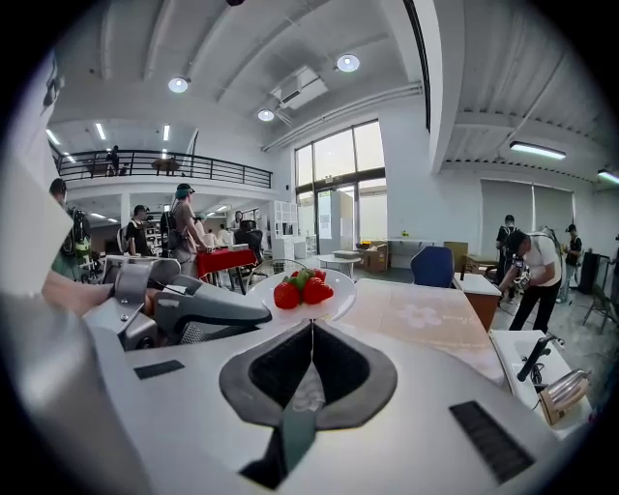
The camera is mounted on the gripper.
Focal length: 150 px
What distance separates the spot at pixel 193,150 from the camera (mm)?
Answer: Roughly 3607 mm from the viewpoint.
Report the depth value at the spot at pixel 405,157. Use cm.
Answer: I'd estimate 304.3 cm.
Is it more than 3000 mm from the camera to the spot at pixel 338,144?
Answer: yes
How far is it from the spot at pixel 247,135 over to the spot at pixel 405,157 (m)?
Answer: roughly 5.861 m
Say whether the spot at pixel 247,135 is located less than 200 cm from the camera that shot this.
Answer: no
